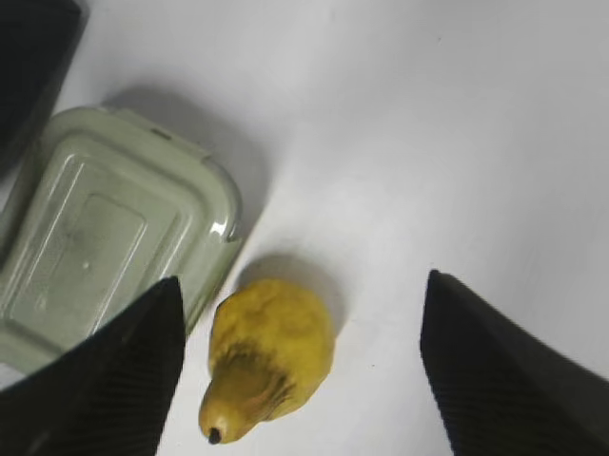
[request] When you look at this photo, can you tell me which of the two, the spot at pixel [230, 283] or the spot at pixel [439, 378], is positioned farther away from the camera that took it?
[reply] the spot at pixel [230, 283]
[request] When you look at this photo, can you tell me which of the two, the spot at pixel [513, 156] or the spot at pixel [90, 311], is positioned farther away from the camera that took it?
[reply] the spot at pixel [513, 156]
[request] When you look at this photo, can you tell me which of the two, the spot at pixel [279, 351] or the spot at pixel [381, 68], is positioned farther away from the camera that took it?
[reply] the spot at pixel [381, 68]
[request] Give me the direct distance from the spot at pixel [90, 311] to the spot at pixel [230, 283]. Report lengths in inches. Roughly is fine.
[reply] 3 in
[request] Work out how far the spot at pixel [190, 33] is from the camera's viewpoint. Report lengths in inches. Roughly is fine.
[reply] 11 in
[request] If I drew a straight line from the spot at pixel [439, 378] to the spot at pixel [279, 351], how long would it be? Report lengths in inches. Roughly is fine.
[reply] 5 in
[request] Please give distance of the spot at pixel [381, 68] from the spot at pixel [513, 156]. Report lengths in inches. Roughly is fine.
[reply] 4 in
